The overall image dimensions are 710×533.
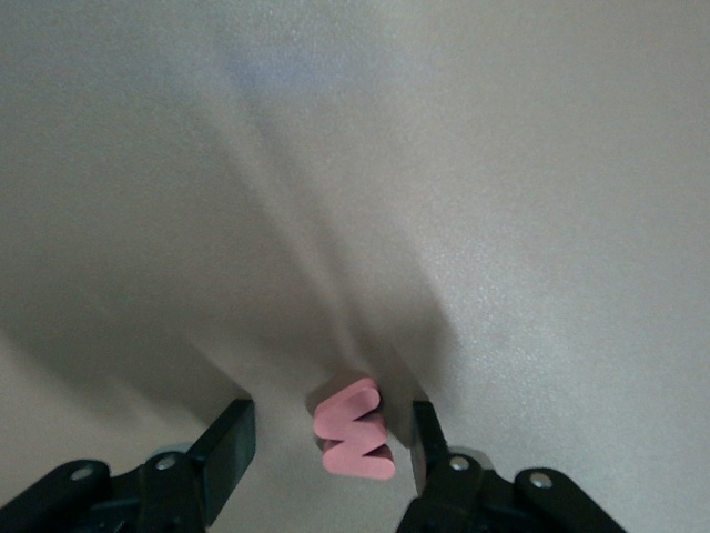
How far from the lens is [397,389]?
14.8cm

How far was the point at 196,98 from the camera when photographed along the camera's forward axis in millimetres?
126

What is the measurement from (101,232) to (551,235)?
143mm

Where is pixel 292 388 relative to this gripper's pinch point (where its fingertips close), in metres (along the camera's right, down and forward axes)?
(-0.012, -0.022, -0.017)

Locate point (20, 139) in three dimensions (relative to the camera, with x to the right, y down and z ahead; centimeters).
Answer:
(-10.1, -4.0, 12.8)

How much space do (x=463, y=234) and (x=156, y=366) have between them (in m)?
0.111

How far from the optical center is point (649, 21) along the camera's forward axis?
0.124 metres

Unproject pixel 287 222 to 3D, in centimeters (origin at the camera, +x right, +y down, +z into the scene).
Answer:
(-2.2, -1.5, 13.5)

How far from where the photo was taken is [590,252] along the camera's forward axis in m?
0.139

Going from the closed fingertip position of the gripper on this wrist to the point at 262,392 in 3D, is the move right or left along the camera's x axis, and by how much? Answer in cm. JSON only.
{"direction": "left", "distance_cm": 2.3}

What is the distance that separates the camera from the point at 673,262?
14.0cm

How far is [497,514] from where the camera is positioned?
0.103 meters

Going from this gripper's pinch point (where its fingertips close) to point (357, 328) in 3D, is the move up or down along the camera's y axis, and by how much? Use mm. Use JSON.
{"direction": "up", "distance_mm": 43}

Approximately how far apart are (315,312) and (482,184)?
67 millimetres

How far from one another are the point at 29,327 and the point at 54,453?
48 millimetres

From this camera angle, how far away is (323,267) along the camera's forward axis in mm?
138

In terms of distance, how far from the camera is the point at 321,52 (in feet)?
0.407

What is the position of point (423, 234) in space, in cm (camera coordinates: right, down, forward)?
(2.0, -1.2, 13.7)

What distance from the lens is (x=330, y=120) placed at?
0.128 meters

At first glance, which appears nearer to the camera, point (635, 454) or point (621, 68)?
point (621, 68)

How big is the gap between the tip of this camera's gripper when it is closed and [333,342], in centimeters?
4.3

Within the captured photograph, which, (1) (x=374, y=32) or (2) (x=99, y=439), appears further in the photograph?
(2) (x=99, y=439)

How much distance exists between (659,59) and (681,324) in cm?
8.6

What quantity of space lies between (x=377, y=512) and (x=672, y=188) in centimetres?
15.1

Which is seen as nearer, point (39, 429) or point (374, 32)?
point (374, 32)
